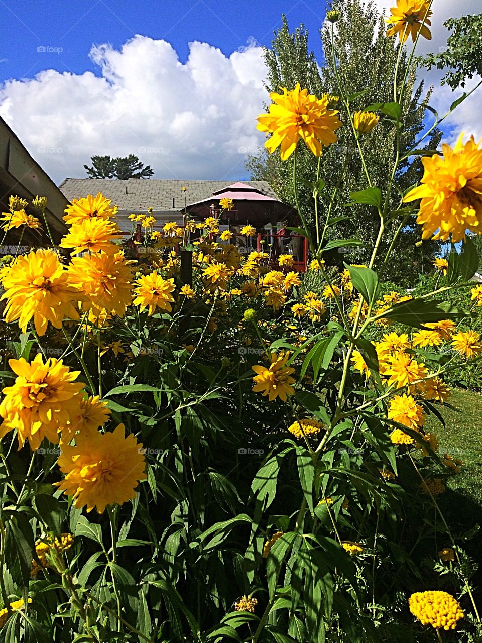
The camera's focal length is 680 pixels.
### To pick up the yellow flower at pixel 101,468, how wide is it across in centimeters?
8.2 centimeters.

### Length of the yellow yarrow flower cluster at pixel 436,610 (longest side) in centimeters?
6.8 centimeters.

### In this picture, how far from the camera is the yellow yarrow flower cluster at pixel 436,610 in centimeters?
81.5 centimeters.

